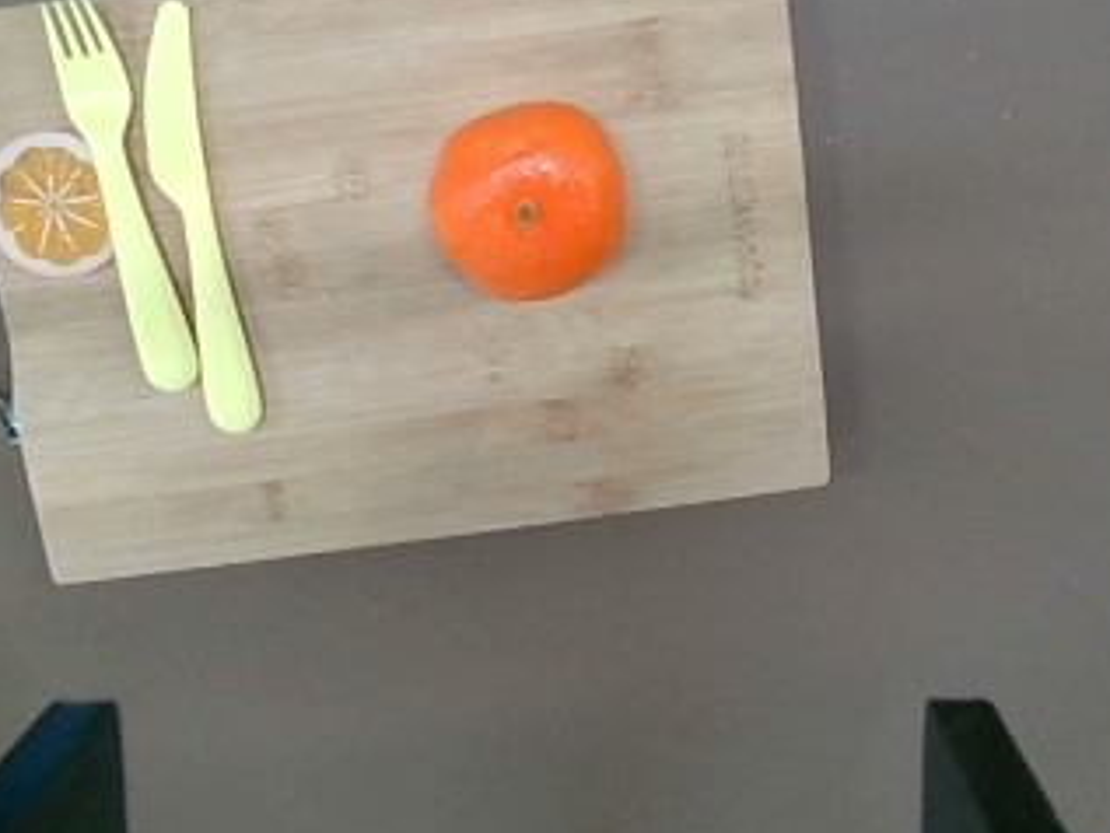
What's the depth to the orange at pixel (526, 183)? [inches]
19.0 inches
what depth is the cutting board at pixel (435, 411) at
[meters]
0.555 meters
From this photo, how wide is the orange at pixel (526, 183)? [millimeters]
69 millimeters
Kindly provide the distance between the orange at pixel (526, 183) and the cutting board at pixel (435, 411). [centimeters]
12.4 centimeters
